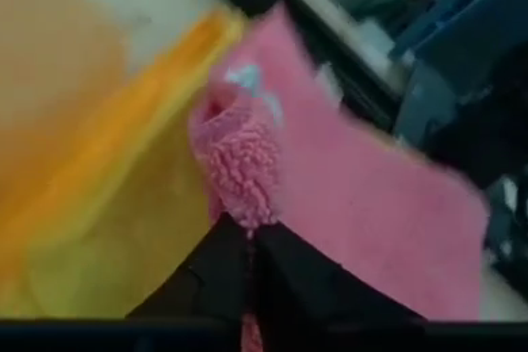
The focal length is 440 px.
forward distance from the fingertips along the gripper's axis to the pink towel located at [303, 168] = 8.0 cm.
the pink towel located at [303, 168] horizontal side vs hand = Right.
